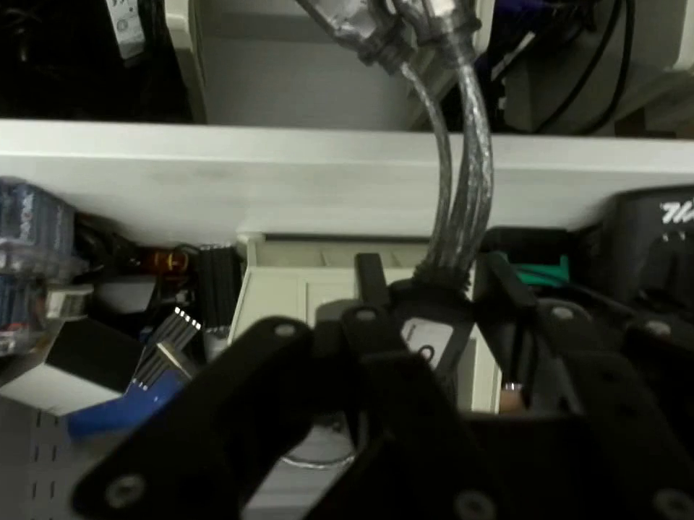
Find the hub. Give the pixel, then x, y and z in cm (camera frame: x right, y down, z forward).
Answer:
(429, 336), at (2.5, 2.3, 16.1)

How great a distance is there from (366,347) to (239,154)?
19.5 cm

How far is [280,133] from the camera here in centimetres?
28.5

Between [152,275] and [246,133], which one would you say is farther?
[152,275]

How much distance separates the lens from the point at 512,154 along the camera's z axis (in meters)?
0.30

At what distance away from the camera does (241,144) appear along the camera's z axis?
0.28 m

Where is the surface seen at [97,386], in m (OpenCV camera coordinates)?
(-0.184, 0.093, 0.384)

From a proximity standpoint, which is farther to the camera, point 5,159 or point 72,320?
point 72,320

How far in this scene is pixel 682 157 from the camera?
0.32 m

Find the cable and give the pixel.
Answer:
(469, 181)

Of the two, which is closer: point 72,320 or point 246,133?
point 246,133

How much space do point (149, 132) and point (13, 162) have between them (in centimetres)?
7.4

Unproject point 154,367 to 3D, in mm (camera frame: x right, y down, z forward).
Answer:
(-169, 94, 459)

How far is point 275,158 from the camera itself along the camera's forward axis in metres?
0.28

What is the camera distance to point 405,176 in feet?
1.00

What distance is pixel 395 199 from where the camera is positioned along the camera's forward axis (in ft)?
1.14

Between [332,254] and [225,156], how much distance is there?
0.546 feet

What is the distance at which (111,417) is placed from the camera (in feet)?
1.70

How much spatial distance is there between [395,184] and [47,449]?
1.566 feet
